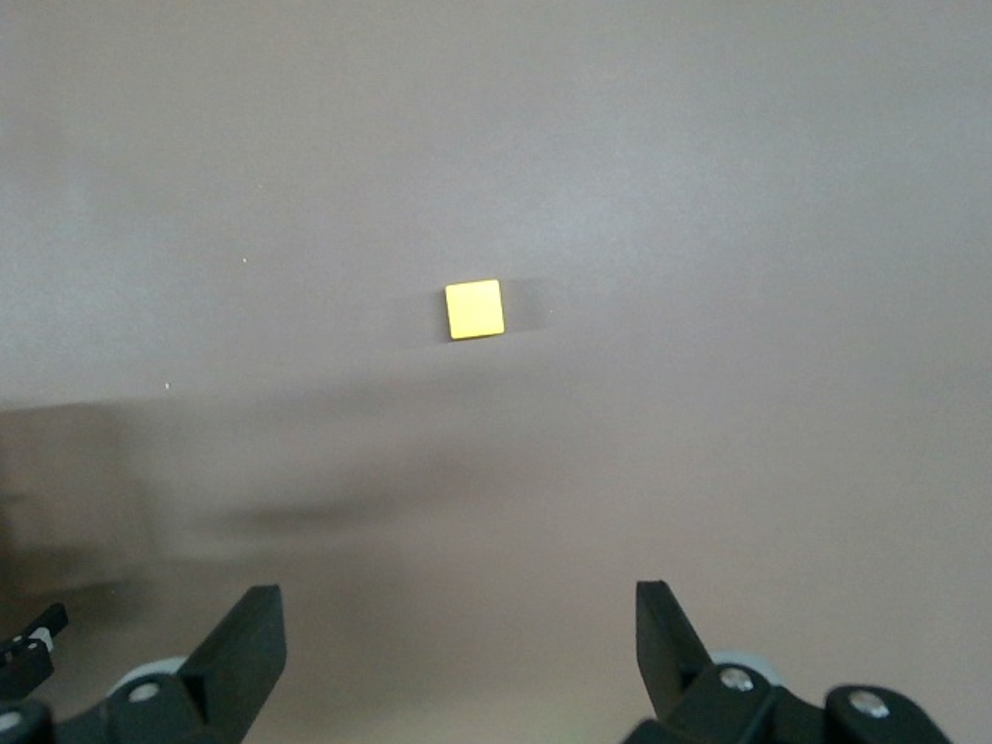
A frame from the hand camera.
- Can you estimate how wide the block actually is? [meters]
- 0.053 m.
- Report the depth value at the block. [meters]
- 0.572 m.
